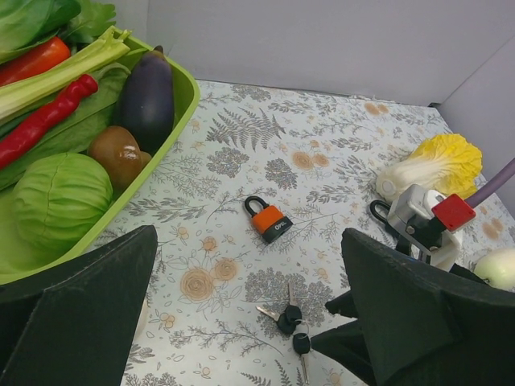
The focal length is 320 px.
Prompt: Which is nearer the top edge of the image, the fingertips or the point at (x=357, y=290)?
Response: The fingertips are closer to the top edge than the point at (x=357, y=290).

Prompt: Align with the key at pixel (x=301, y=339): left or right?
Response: I'm going with right.

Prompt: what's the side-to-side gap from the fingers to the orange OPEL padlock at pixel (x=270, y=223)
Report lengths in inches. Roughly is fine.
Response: I'd say 1 in to the right.

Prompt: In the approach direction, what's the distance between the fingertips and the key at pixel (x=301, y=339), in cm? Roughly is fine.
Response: I'd say 3 cm.

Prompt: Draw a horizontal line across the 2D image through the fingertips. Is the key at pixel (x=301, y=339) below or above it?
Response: The key at pixel (x=301, y=339) appears below the fingertips in the 2D image.

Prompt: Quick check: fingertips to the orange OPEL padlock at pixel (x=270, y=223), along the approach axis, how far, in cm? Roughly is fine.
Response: I'd say 17 cm.

